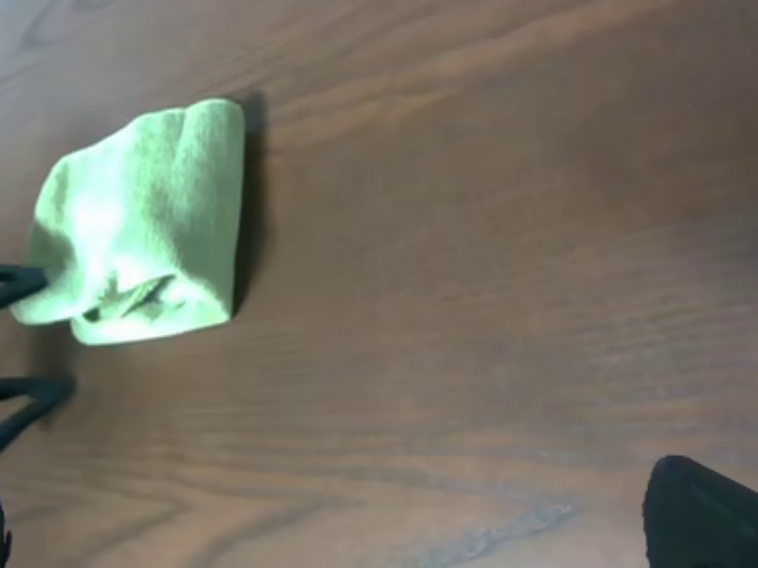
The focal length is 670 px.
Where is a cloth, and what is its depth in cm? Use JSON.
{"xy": [139, 201], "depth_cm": 33.9}
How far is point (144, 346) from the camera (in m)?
0.39
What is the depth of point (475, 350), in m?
0.26
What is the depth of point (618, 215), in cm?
24.0
